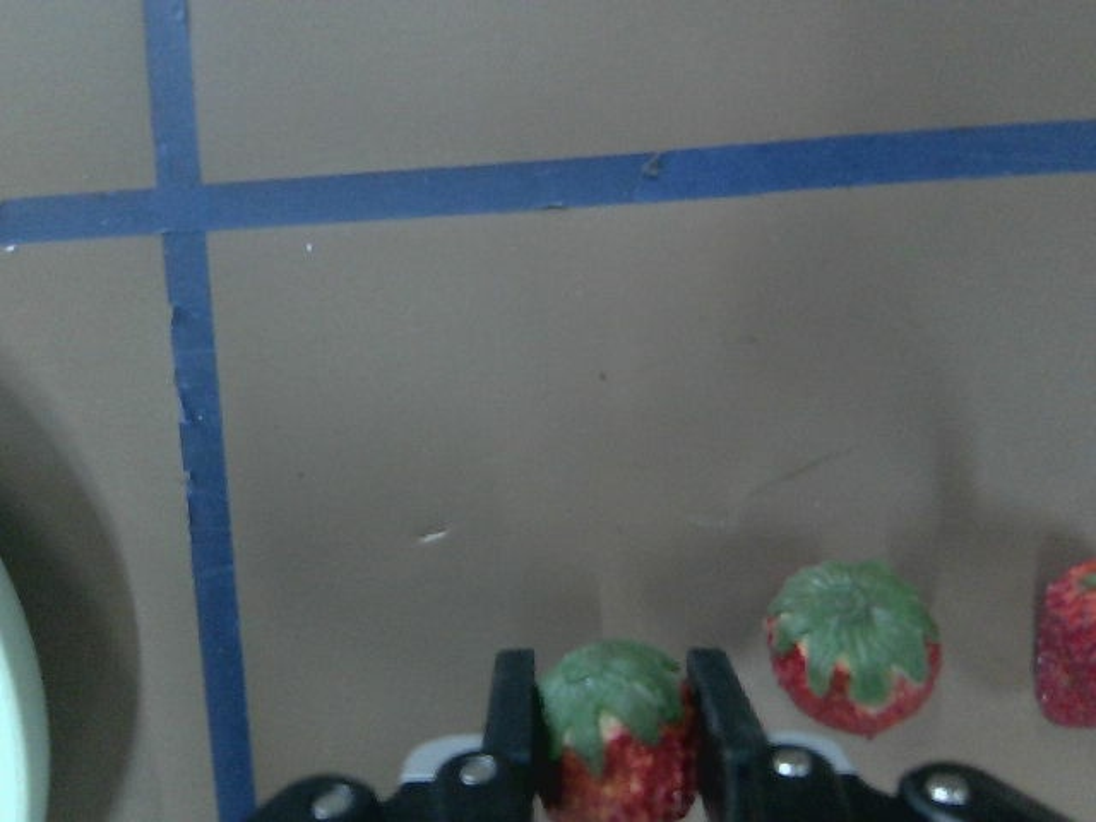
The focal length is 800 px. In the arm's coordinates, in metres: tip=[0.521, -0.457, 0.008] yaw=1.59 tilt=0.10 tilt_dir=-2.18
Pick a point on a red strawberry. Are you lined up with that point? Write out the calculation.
Red strawberry: at (1067, 620)
Going straight down, the gripper lands at: (611, 699)
Error right in the image ≈ 0.085 m
Error up in the image ≈ 0.018 m
Image right, in the arm's axes = (cos(yaw), sin(yaw)) = (cos(1.59), sin(1.59)) = (-0.019, 1.000)
Image up, in the arm's axes = (-sin(yaw), cos(yaw)) = (-1.000, -0.019)
Move = error right × image right + error up × image up = 0.085 × (-0.019, 1.000) + 0.018 × (-1.000, -0.019) = (-0.020, 0.085) m
Target = tip + move = (0.521, -0.457) + (-0.020, 0.085) = (0.501, -0.372) m
Distance to move = √((-0.020)² + 0.085²) = 0.087 m
Lined up (within 0.02 m)? 0.087 ≥ 0.02, so no
